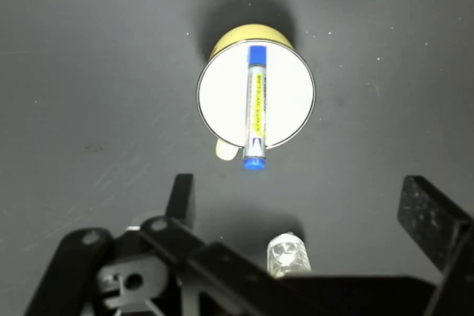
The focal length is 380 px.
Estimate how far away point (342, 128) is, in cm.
41.6
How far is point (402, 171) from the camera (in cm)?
44.0
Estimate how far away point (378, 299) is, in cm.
8.8
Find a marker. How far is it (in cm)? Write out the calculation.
Location: (257, 105)
Edges: (253, 170), (259, 46)
Apparent span = √((259 − 253)² + (170 − 46)²) = 124 px
Actual span ≈ 9.5 cm
Distance from the camera = focal length × actual span ÷ apparent span = 380 × 9.5 ÷ 124 = 29.1 cm
